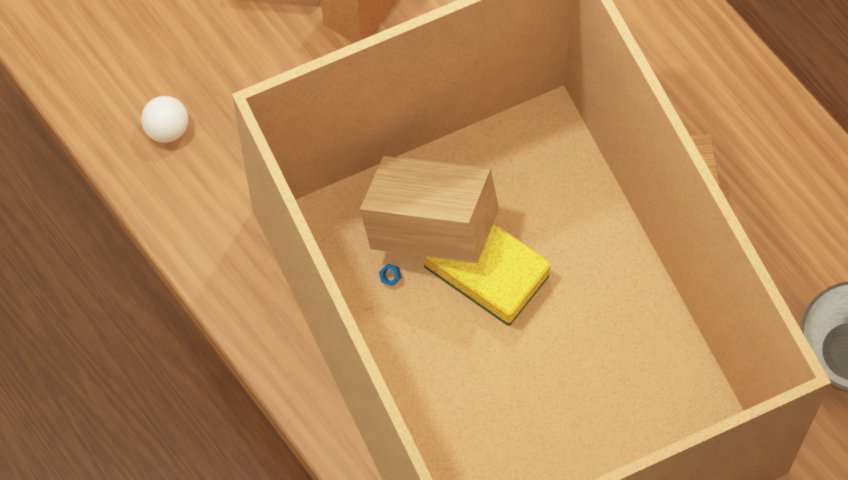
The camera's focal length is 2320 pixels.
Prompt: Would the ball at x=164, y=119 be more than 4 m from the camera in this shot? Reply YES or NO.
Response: NO

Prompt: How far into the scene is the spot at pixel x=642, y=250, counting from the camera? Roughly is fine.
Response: Looks like 2.0 m.

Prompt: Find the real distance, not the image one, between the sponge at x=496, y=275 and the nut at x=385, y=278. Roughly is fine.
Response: 0.1 m or so.

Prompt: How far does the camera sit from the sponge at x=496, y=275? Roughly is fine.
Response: About 1.9 m.

